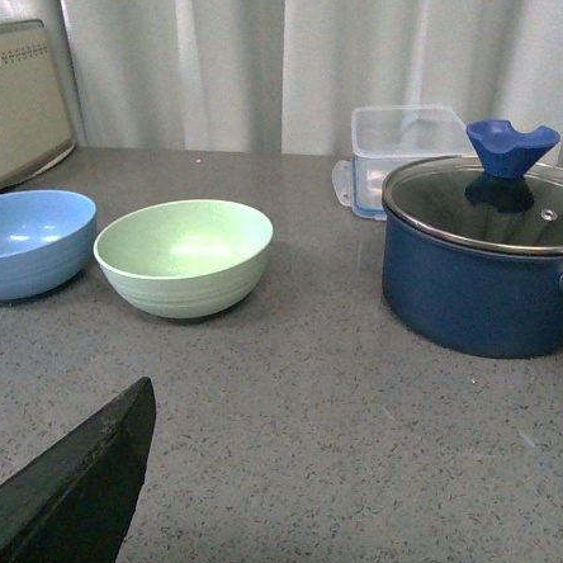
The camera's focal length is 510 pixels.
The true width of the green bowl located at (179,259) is 0.12 metres.
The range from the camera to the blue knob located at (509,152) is 0.33 metres.
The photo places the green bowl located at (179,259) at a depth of 0.44 metres.
